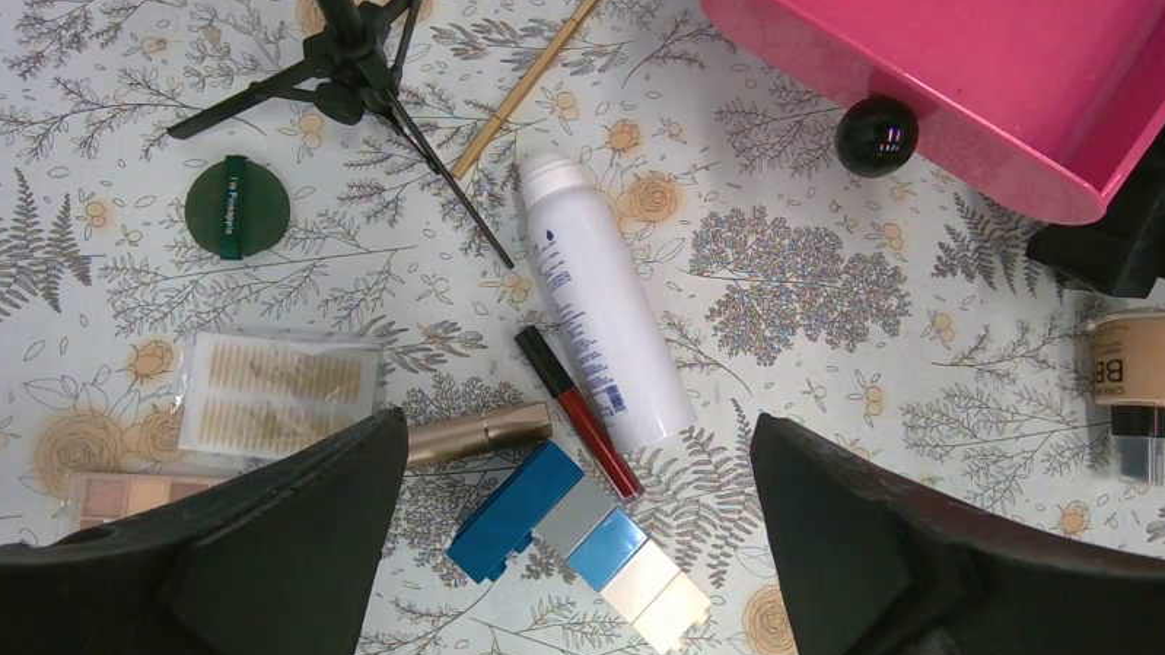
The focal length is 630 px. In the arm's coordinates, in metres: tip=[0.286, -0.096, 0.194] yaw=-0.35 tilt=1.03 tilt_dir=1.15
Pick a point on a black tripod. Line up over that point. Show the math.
Black tripod: pixel (343, 53)
Where the gripper would land: (547, 438)
Offset right in the image ≈ -0.091 m
Offset up in the image ≈ 0.164 m
Image right, in the arm's axes = (cos(yaw), sin(yaw)) = (cos(-0.35), sin(-0.35)) = (0.939, -0.343)
Image up, in the arm's axes = (-sin(yaw), cos(yaw)) = (0.343, 0.939)
Move = offset right × image right + offset up × image up = -0.091 × (0.939, -0.343) + 0.164 × (0.343, 0.939) = (-0.029, 0.185) m
Goal = tip + move = (0.286, -0.096) + (-0.029, 0.185) = (0.257, 0.089) m
Length of the move = √((-0.029)² + 0.185²) = 0.187 m
Lined up before moving (within 0.02 m)? 0.187 ≥ 0.02, so no
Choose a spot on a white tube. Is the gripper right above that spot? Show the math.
White tube: pixel (630, 375)
Where the gripper would land: (547, 438)
Offset right in the image ≈ 0.040 m
Offset up in the image ≈ 0.031 m
Image right, in the arm's axes = (cos(yaw), sin(yaw)) = (cos(-0.35), sin(-0.35)) = (0.939, -0.343)
Image up, in the arm's axes = (-sin(yaw), cos(yaw)) = (0.343, 0.939)
Move = offset right × image right + offset up × image up = 0.040 × (0.939, -0.343) + 0.031 × (0.343, 0.939) = (0.048, 0.015) m
Goal = tip + move = (0.286, -0.096) + (0.048, 0.015) = (0.334, -0.081) m
Length of the move = √(0.048² + 0.015²) = 0.050 m
Lined up (within 0.02 m)? 0.050 ≥ 0.02, so no
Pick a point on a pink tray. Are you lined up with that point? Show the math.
Pink tray: pixel (1043, 79)
Where the gripper would land: (547, 438)
Offset right in the image ≈ 0.201 m
Offset up in the image ≈ 0.147 m
Image right, in the arm's axes = (cos(yaw), sin(yaw)) = (cos(-0.35), sin(-0.35)) = (0.939, -0.343)
Image up, in the arm's axes = (-sin(yaw), cos(yaw)) = (0.343, 0.939)
Move = offset right × image right + offset up × image up = 0.201 × (0.939, -0.343) + 0.147 × (0.343, 0.939) = (0.239, 0.069) m
Goal = tip + move = (0.286, -0.096) + (0.239, 0.069) = (0.525, -0.027) m
Length of the move = √(0.239² + 0.069²) = 0.249 m
Lined up (within 0.02 m)? 0.249 ≥ 0.02, so no
